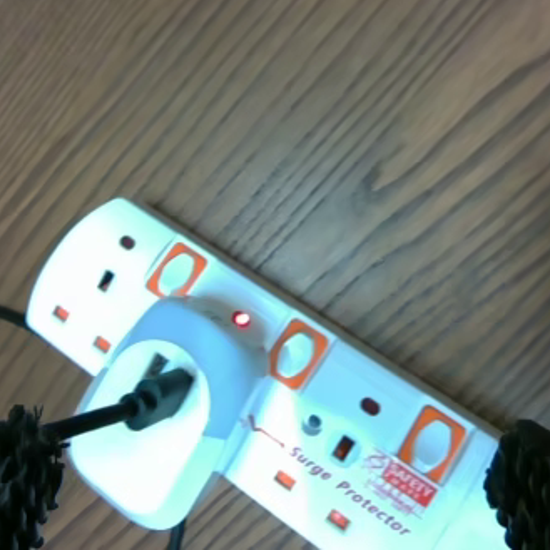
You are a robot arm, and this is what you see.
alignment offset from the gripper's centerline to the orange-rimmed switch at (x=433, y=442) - right 48 millimetres, down 61 millimetres
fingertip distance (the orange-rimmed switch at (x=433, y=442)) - 101 millimetres
